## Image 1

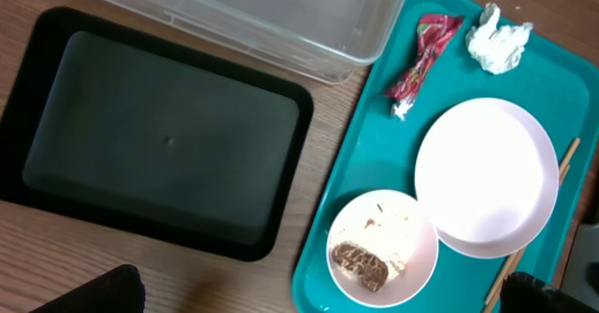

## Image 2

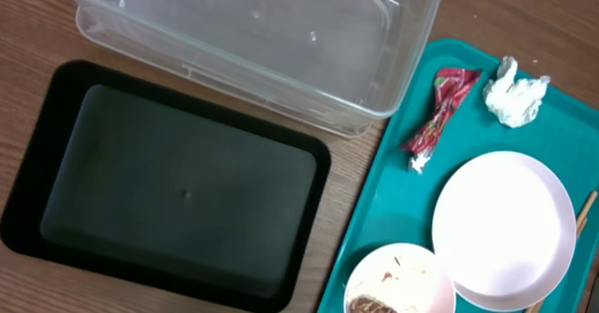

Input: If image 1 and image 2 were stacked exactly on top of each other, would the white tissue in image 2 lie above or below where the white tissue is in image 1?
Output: below
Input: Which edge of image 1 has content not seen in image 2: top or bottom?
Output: bottom
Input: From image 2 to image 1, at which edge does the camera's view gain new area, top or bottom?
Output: bottom
